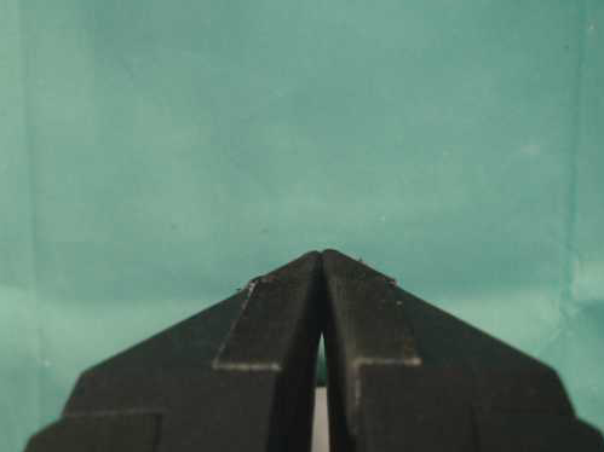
1. What is the distance between the camera and the spot at pixel (528,71)?
A: 35 cm
B: 61 cm
C: 105 cm
A: 35 cm
2. Give the 3D distance separating the spot at pixel (231,307) and the spot at pixel (528,71).
A: 80 cm
B: 47 cm
C: 137 cm
D: 27 cm
D: 27 cm
3. camera to the spot at pixel (52,218) distance pls
A: 150 cm
B: 17 cm
C: 72 cm
D: 35 cm
D: 35 cm
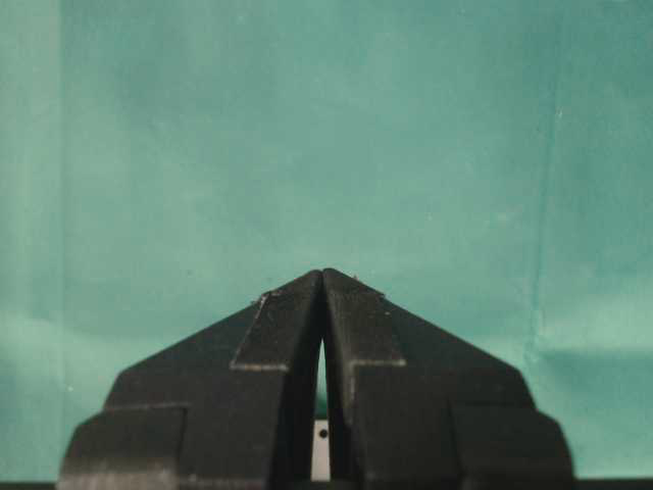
4. What is the distance between the camera and the spot at pixel (418,266)?
A: 65 cm
B: 235 cm
C: 124 cm
D: 34 cm
D: 34 cm
5. Give the 3D distance separating the spot at pixel (451,145) and the spot at pixel (520,256).
A: 11 cm
B: 7 cm
B: 7 cm
6. camera to the spot at pixel (218,175) distance pls
A: 33 cm
B: 162 cm
C: 95 cm
D: 56 cm
A: 33 cm
